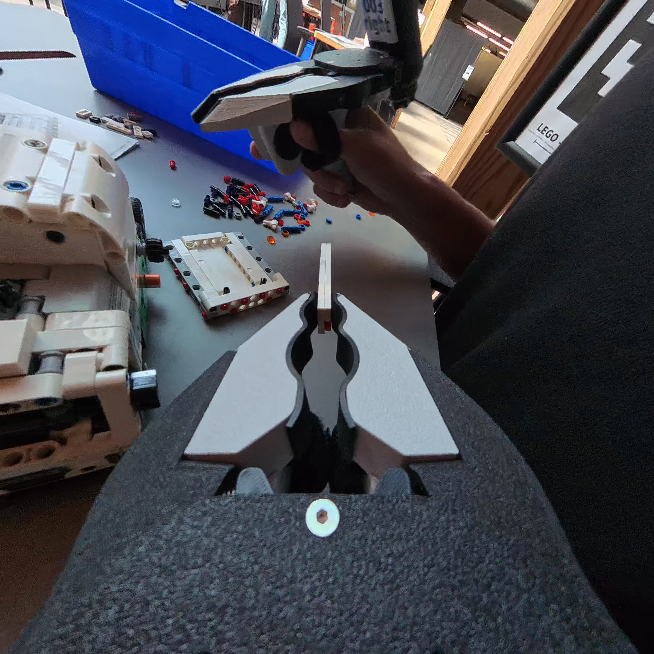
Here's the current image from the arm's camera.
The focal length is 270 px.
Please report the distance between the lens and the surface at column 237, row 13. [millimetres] 3222 millimetres.
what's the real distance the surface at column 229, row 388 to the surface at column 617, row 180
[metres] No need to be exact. 0.26 metres.
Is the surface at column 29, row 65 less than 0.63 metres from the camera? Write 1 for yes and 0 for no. 1
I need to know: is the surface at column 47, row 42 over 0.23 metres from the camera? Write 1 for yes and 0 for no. 1
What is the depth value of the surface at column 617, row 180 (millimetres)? 172 millimetres.
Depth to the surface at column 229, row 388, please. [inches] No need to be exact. 3 inches.
